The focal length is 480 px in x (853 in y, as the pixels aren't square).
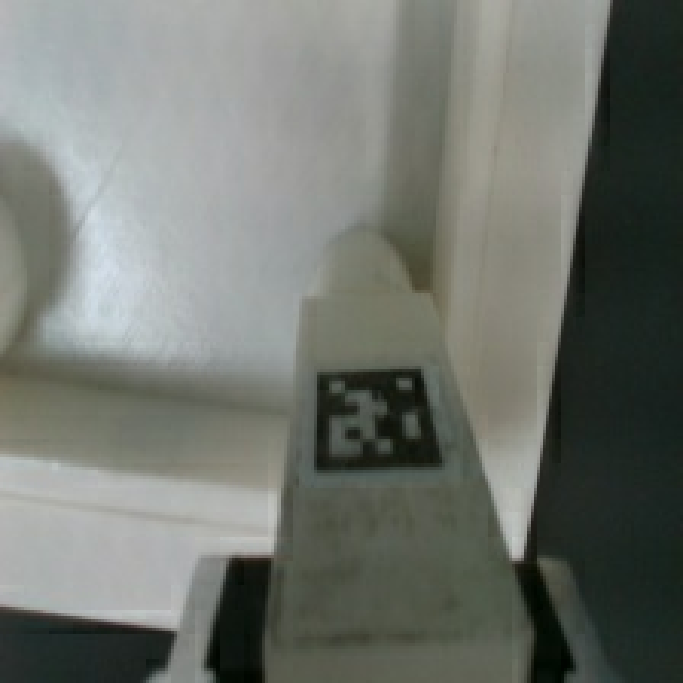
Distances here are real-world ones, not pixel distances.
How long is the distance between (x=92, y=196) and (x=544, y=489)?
0.15m

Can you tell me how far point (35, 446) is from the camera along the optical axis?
4.97 inches

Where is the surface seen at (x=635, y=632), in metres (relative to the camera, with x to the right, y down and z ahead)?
(0.104, 0.060, 0.174)

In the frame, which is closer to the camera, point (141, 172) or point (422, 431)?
point (422, 431)

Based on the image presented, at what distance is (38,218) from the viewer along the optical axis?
0.14 meters

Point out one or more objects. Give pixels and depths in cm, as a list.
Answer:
- leg [373,458]: 7.2 cm

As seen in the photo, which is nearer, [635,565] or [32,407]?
[32,407]

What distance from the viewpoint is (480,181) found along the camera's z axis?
0.11m

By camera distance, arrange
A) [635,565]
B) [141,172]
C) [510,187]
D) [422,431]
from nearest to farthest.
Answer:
1. [422,431]
2. [510,187]
3. [141,172]
4. [635,565]

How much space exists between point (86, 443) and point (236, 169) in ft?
0.19

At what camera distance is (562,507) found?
6.37 inches

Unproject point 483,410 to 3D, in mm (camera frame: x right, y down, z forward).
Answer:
(35, 11, 122)

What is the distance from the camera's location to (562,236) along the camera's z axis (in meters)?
0.11

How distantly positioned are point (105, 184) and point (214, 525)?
61mm

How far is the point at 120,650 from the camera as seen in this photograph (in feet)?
0.55

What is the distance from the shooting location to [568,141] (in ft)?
0.36

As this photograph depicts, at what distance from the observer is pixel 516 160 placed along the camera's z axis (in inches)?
4.32

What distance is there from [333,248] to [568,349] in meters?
0.08
